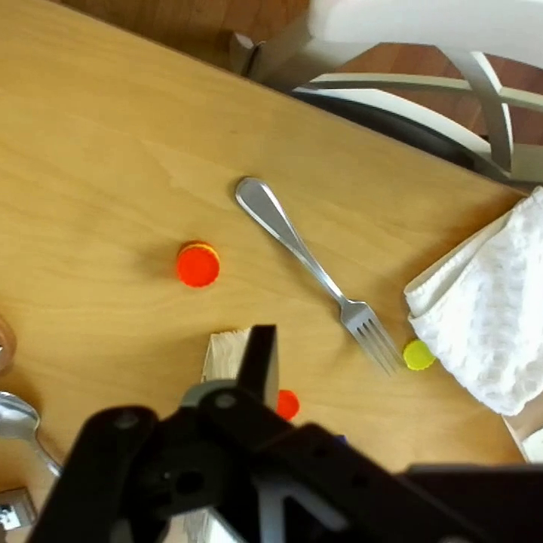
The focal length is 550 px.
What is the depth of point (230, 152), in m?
0.399
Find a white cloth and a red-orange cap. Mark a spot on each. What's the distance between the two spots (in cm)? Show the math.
White cloth: pixel (501, 300), depth ≈ 47.6 cm
Red-orange cap: pixel (199, 265), depth ≈ 41.3 cm
Offset in the image plane ≈ 24.7 cm
Depth offset = 47.6 − 41.3 = 6.3 cm
Total distance = √(offset in the image plane² + depth offset²) = √(24.7² + 6.3²) = 25.5 cm
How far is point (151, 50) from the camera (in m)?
0.361
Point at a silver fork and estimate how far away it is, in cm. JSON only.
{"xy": [256, 198], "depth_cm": 41.2}
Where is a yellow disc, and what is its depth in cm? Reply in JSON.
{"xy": [417, 355], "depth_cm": 50.4}
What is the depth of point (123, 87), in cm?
36.7
